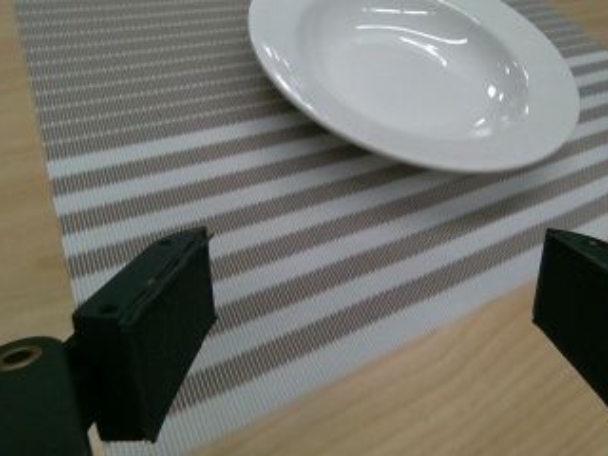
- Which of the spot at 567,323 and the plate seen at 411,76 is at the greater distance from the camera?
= plate seen at 411,76
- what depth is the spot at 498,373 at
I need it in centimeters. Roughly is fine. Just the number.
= 18
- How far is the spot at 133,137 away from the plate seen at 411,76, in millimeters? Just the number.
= 180
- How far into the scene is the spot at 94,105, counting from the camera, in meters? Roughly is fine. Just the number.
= 0.23
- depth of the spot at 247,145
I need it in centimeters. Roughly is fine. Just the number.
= 23
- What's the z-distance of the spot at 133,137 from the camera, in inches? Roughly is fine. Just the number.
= 9
